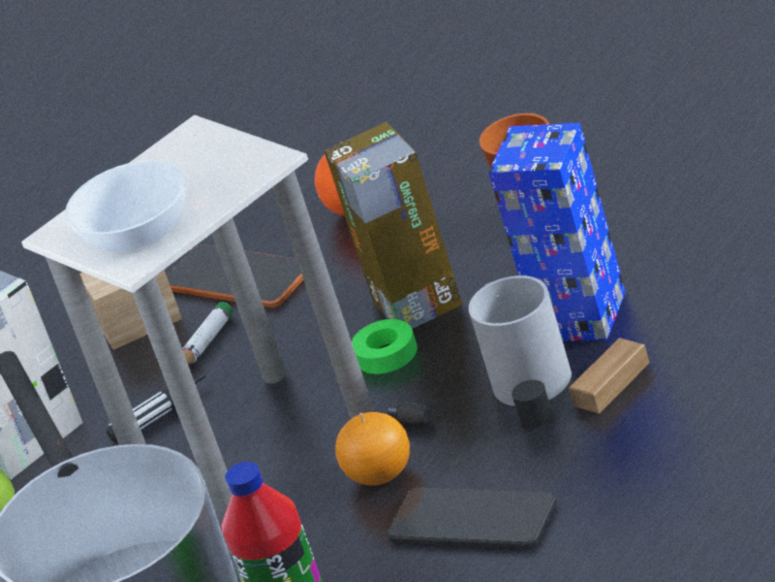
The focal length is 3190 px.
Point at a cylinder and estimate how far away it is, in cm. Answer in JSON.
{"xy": [532, 404], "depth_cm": 292.7}
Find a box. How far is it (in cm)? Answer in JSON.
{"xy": [393, 226], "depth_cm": 306.0}
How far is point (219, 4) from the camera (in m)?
3.765
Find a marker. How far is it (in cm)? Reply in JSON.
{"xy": [206, 332], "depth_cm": 318.4}
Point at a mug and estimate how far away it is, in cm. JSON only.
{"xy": [519, 336], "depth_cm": 292.7}
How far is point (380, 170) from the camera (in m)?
3.025
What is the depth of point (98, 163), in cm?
353.9
